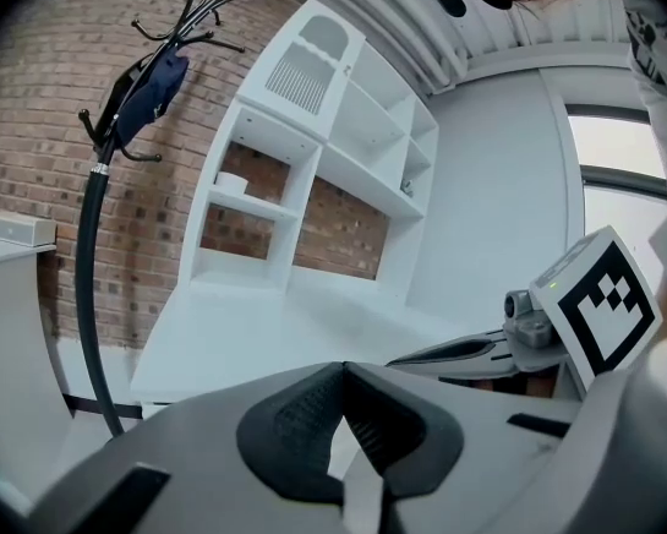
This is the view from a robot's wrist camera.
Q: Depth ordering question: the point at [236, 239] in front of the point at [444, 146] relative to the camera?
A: yes
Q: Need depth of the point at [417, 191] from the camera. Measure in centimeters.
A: 100 centimetres from the camera.
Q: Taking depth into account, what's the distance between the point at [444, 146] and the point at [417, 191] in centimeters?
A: It's about 69 centimetres.
